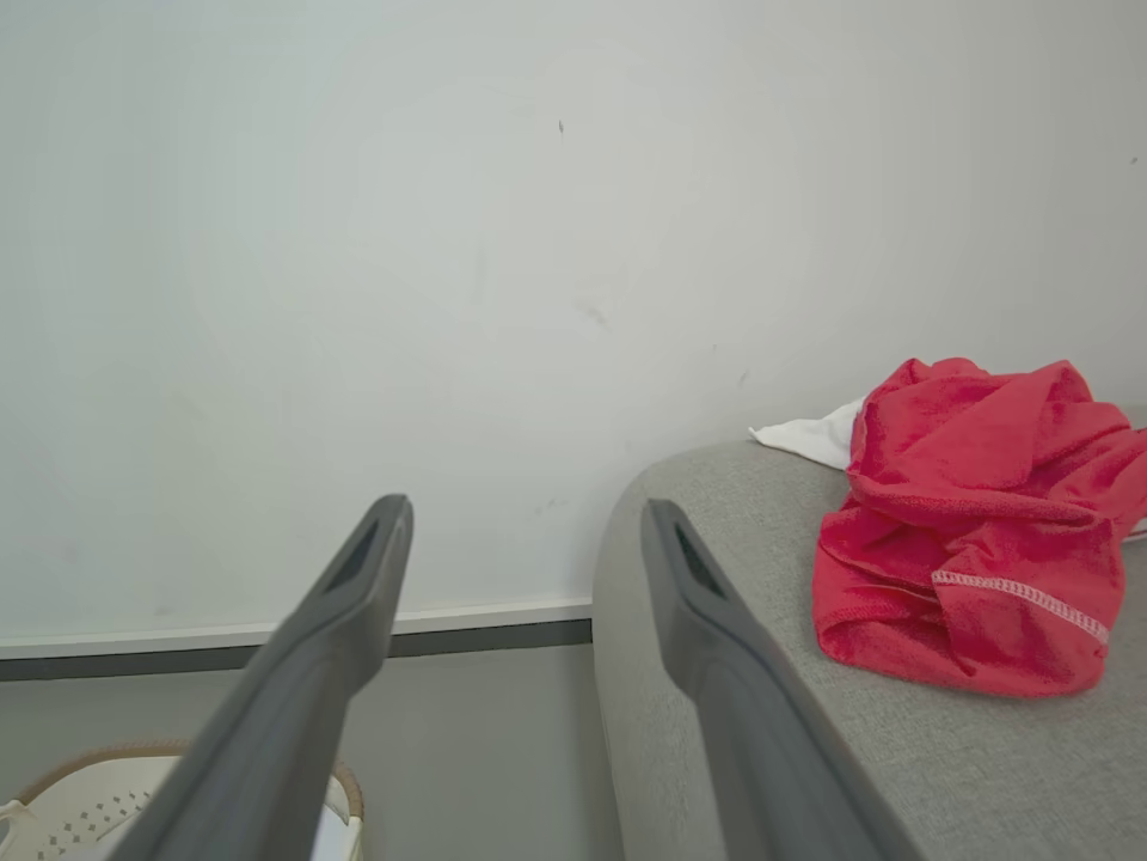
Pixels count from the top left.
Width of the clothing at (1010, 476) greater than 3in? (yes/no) Yes.
